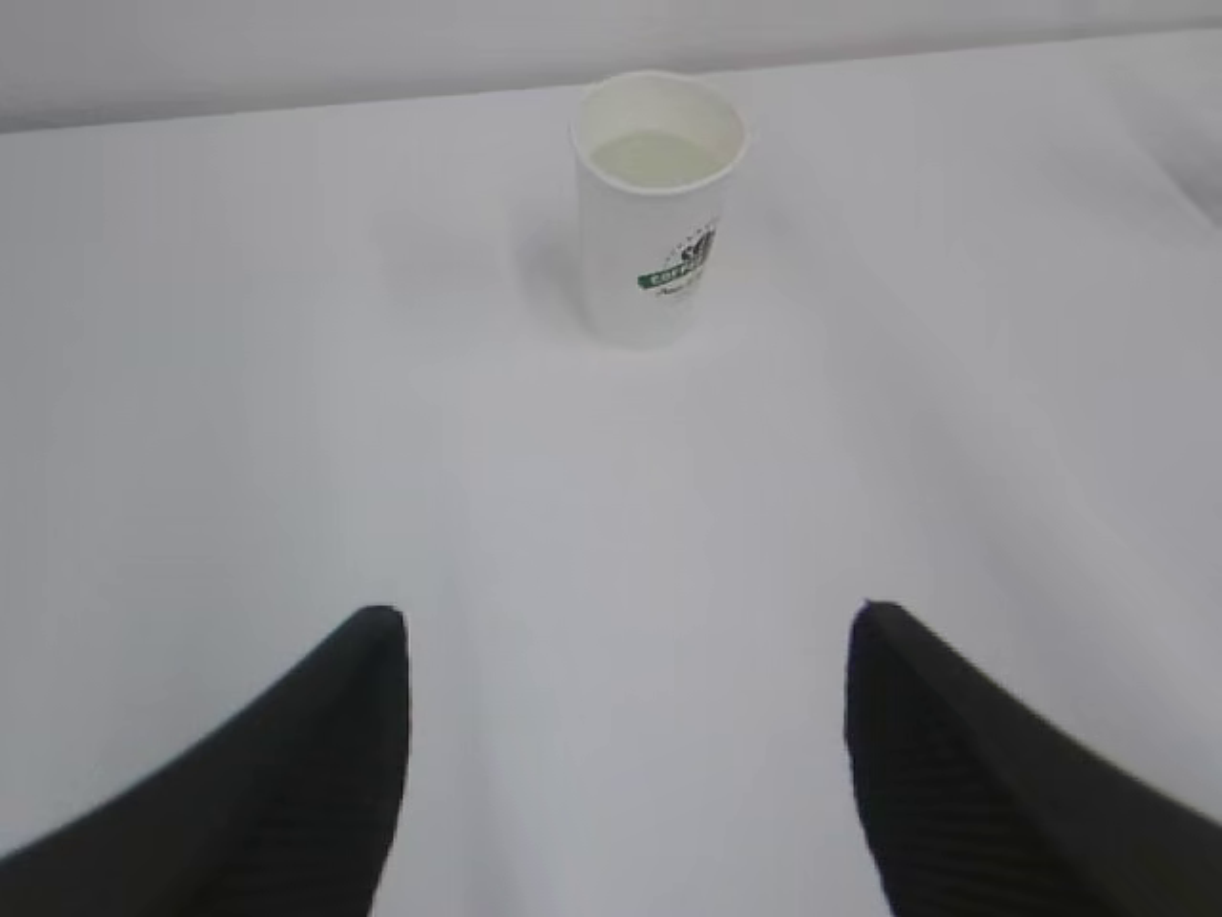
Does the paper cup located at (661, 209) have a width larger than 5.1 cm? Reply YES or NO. YES
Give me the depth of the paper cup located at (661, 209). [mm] 409 mm
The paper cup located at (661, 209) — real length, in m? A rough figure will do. 0.13 m
